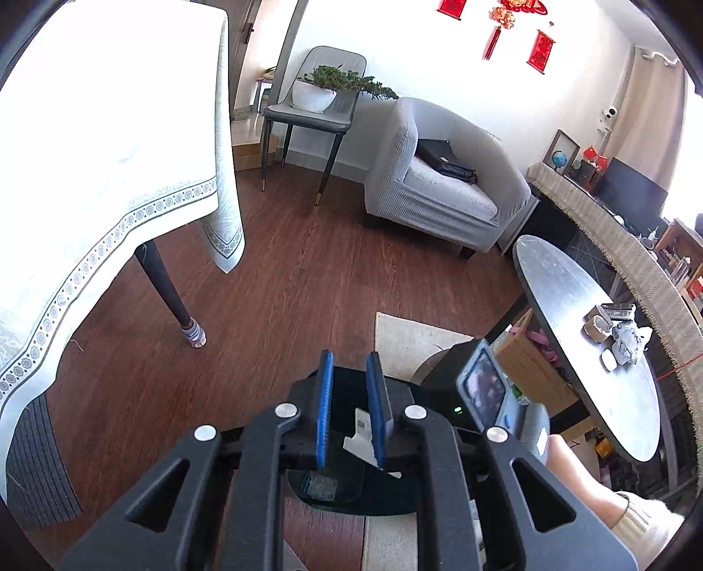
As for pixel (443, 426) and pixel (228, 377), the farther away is pixel (228, 377).
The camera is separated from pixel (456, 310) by 105 cm.
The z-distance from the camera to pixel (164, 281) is 43 cm.
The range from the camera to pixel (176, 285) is 73 cm.
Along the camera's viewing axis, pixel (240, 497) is 4 cm out.
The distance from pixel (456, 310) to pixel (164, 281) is 101 cm.
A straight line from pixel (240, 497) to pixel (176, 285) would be 87 cm long.
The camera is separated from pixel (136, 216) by 22 cm.
